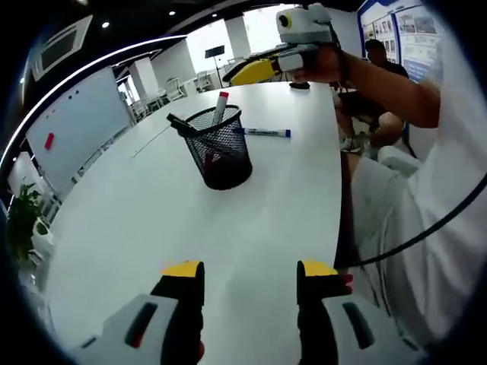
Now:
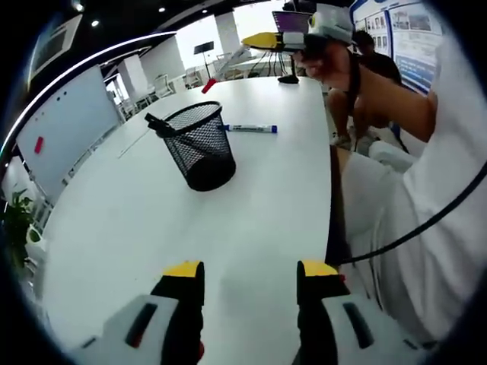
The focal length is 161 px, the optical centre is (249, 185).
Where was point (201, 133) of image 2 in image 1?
[221, 134]
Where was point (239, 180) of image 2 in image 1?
[255, 181]
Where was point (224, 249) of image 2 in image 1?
[240, 245]
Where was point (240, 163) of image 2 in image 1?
[256, 165]
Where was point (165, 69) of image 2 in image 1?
[176, 72]
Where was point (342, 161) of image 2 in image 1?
[351, 166]
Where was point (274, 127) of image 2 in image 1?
[287, 131]
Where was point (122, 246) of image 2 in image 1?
[136, 242]
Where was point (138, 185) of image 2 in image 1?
[154, 183]
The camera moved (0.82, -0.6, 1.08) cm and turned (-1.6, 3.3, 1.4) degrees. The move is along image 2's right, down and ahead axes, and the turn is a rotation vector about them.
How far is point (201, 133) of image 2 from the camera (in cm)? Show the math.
Match in image 1: (221, 134)
Lens distortion: small
With the camera's turn undone = (221, 134) rotated by (1.6, -3.3, -1.4) degrees = (210, 129)
Parallax in x = 210 - 201 = 9 px, too small to triangulate
Depth ~ 16.1 cm
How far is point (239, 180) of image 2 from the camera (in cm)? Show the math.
Match in image 1: (255, 181)
Lens distortion: small
With the camera's turn undone = (255, 181) rotated by (1.6, -3.3, -1.4) degrees = (246, 176)
Parallax in x = 246 - 239 = 7 px, too small to triangulate
Depth ~ 22.1 cm
